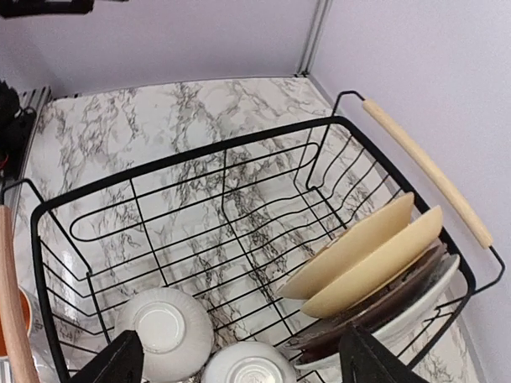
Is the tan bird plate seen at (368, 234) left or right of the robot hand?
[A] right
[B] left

[A] right

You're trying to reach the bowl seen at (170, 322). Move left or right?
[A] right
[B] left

[B] left

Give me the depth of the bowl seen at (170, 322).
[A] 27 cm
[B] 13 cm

[A] 27 cm

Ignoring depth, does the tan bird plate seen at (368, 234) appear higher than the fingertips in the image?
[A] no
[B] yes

[B] yes

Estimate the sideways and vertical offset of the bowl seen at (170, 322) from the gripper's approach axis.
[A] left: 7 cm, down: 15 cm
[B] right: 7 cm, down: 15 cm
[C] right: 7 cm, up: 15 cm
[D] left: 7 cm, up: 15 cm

[A] left: 7 cm, down: 15 cm

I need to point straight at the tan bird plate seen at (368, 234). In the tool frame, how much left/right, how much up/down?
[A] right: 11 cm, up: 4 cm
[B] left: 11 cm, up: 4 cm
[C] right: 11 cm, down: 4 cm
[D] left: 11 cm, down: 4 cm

[C] right: 11 cm, down: 4 cm

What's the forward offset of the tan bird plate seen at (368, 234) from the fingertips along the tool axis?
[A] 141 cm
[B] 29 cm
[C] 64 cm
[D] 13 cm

[D] 13 cm

